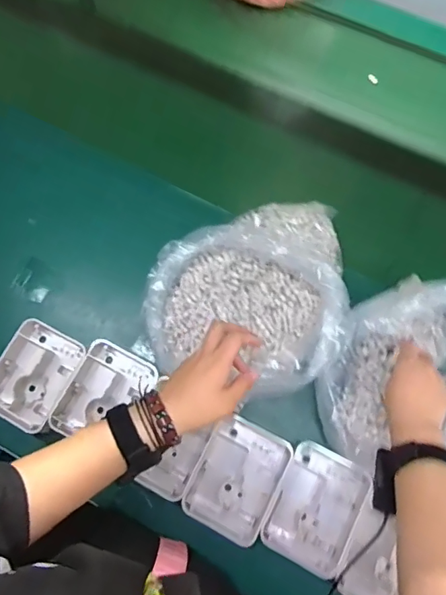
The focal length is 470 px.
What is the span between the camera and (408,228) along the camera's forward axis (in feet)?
3.04

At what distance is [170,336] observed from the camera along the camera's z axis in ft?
2.03

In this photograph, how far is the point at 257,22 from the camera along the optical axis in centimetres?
80.5

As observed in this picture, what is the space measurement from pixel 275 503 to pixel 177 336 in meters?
0.24

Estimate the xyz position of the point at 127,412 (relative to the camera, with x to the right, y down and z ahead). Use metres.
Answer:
(-0.089, 0.107, 0.437)

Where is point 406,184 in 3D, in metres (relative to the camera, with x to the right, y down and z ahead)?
(0.354, -0.217, 0.906)

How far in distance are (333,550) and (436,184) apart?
666 mm

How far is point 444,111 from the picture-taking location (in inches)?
32.77

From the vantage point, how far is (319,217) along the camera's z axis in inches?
25.86

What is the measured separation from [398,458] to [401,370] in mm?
95

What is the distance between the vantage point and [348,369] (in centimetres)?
62.6

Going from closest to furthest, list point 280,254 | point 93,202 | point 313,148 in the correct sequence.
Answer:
point 280,254 < point 93,202 < point 313,148

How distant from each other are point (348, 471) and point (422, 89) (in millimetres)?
662

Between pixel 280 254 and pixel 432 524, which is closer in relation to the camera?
pixel 432 524

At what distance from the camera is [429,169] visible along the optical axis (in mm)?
881

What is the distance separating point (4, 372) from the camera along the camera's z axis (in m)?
0.62

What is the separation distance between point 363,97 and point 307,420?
0.60m

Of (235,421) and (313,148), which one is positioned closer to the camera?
(235,421)

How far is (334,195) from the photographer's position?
3.094ft

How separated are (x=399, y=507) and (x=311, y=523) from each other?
0.16 meters

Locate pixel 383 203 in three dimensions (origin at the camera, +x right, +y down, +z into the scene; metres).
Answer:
(0.316, -0.185, 0.929)

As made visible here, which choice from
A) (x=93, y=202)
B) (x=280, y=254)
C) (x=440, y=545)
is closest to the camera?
(x=440, y=545)

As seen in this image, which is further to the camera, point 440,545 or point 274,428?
point 274,428
